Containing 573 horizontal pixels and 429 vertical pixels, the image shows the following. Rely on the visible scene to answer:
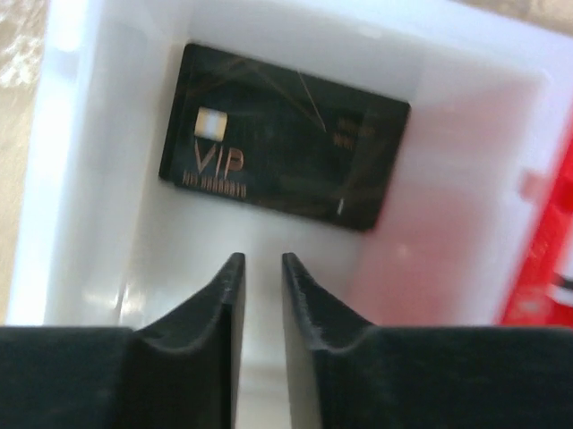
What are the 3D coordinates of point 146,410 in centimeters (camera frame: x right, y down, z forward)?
(-1.3, 1.9, 3.6)

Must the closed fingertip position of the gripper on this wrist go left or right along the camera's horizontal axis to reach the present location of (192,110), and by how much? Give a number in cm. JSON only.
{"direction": "left", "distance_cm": 2.7}

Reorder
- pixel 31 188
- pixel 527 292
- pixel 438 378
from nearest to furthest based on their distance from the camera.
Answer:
pixel 438 378
pixel 31 188
pixel 527 292

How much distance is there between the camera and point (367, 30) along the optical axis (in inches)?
6.34

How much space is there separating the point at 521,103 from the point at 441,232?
0.303ft

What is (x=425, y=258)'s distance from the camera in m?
0.181

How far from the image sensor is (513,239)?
10.1cm

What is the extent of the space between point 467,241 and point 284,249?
8.0cm

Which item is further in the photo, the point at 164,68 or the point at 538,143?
the point at 164,68

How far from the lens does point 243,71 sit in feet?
0.497

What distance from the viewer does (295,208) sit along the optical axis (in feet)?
0.519

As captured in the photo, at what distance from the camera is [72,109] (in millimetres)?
81

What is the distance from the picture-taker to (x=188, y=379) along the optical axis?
0.049m

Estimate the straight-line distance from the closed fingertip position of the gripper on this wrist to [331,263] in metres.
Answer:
0.041

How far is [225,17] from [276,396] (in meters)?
0.170

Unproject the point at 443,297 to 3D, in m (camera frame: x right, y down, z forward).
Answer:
(0.071, 0.038, 0.179)

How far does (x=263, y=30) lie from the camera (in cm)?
15.6

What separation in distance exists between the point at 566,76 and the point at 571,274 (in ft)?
0.391

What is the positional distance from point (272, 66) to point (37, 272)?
0.112 m

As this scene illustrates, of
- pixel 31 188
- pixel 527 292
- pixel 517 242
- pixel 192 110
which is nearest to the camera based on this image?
pixel 31 188

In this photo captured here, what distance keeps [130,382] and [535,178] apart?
0.337 feet

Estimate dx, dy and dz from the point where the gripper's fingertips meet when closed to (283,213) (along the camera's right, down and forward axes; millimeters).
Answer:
(7, -18, 9)

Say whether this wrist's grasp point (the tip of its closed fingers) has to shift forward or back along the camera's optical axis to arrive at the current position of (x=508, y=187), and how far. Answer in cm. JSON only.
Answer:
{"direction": "back", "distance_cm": 5.1}

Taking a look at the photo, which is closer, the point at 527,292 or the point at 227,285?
the point at 227,285

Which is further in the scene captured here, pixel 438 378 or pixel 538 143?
pixel 538 143

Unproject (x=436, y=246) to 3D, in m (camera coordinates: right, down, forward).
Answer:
(0.068, 0.015, 0.181)

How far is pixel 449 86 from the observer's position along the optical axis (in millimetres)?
171
